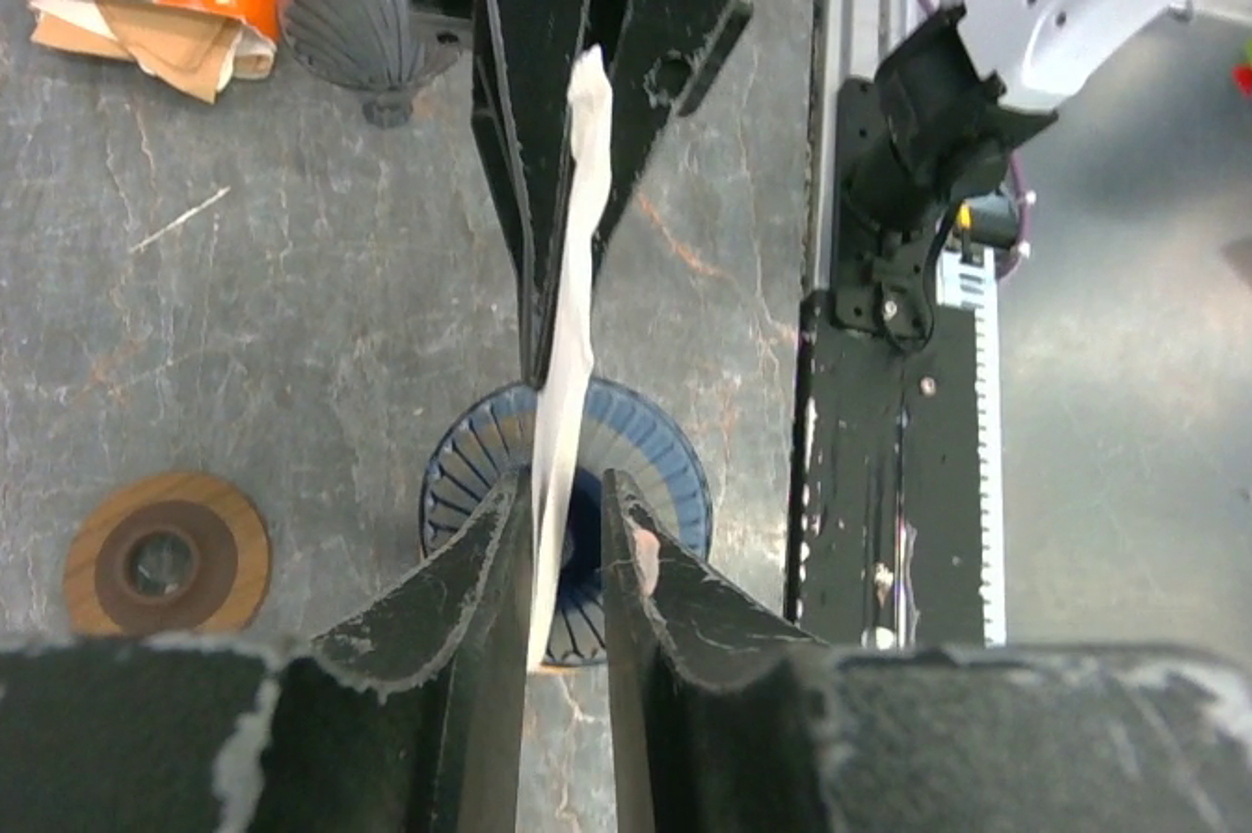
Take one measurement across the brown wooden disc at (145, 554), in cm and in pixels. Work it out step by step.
Actual size ≈ 9.9 cm
Edges: (67, 554), (268, 554)
Apparent size = 268 - 67 = 201 px
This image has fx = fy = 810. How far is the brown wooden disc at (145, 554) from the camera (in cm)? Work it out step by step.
Depth = focal length × actual size / apparent size = 810 × 9.9 / 201 = 39.9 cm
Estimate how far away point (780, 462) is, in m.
0.487
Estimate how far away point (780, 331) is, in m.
0.515
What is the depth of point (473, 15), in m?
0.193
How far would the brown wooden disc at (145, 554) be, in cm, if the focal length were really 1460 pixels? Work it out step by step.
Depth = focal length × actual size / apparent size = 1460 × 9.9 / 201 = 71.9 cm
